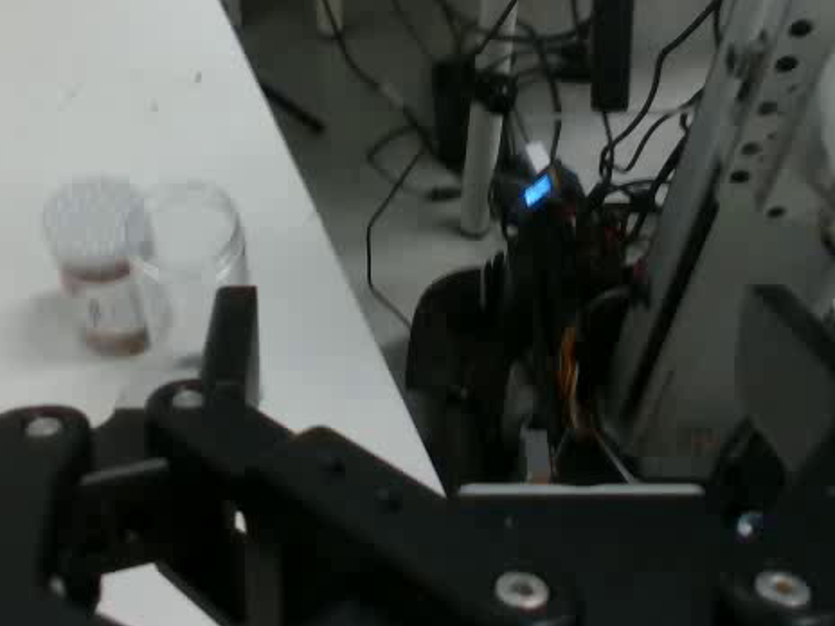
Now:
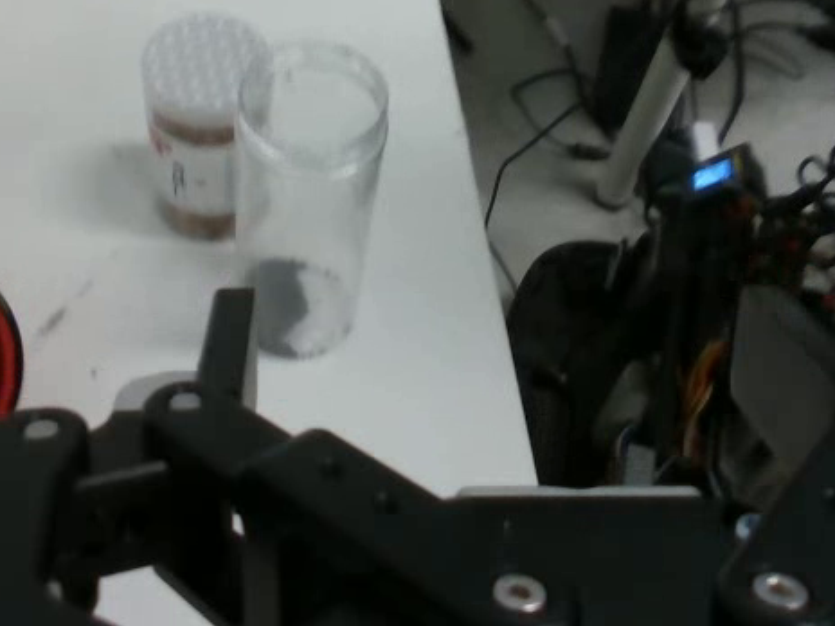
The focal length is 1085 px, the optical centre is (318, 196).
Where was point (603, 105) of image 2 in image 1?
[446, 148]
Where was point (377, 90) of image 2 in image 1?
[228, 208]
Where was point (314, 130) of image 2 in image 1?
[190, 249]
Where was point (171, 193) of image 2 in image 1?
[92, 325]
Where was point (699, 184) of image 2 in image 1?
[529, 200]
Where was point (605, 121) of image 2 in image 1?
[452, 161]
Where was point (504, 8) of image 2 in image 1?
[342, 86]
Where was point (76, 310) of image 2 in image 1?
hidden
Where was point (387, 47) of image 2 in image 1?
[238, 161]
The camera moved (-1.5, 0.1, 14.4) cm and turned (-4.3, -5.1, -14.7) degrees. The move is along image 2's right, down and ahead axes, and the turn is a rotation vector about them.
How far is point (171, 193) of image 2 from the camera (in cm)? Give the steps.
Match in image 1: (92, 325)
Lens distortion: small
Corrected for the turn = (92, 325) rotated by (4.3, 5.1, 14.7) degrees = (177, 194)
Disparity in x = 177 - 171 = 6 px, too small to triangulate
Depth ~ 57.3 cm
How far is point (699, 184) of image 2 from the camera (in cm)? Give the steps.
Match in image 1: (529, 200)
Lens distortion: small
Corrected for the turn = (529, 200) rotated by (4.3, 5.1, 14.7) degrees = (633, 186)
Disparity in x = 633 - 699 = -66 px
Pixels from centre = 633 - 318 = 315 px
Depth = (focal length * move right - pixels from centre * move ahead) / disparity = (1085 * (-1.5) - 315 * 14.4) / (-66) = (-1627.5 - 4536) / (-66) = -6163.5 / (-66) = 93.4 cm
